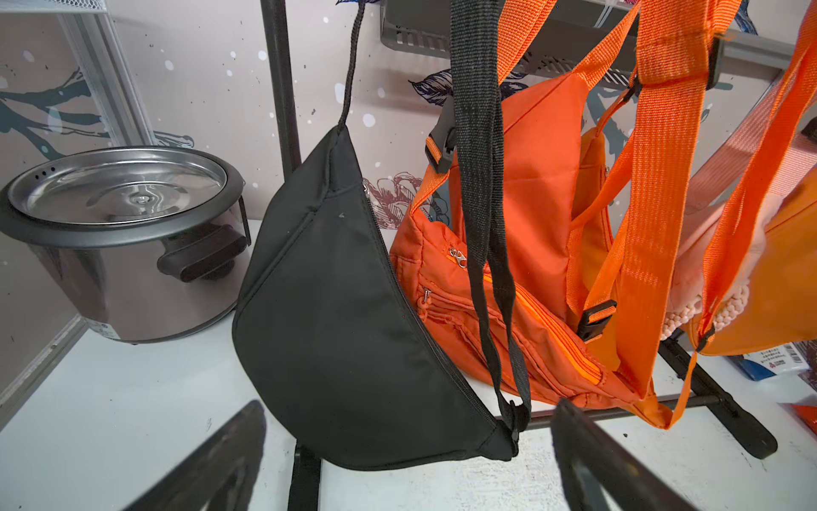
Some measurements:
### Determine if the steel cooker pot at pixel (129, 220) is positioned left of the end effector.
Yes.

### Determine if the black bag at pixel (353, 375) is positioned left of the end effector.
Yes.

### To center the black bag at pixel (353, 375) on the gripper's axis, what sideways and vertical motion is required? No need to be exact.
5 cm left, 11 cm down.

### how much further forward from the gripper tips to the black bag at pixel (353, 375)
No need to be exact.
11 cm.

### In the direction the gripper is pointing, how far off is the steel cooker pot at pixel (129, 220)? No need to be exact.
19 cm.

